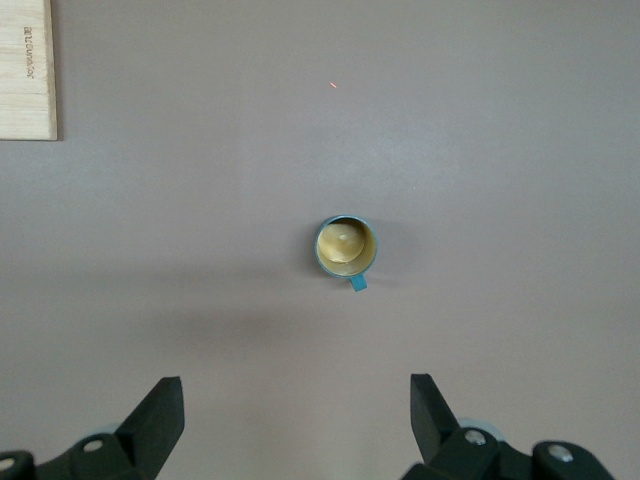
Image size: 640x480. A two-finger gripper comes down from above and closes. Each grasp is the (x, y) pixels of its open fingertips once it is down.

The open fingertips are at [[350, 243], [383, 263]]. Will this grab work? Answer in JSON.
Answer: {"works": true}

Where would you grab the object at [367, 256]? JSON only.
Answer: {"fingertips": [[314, 265], [334, 253]]}

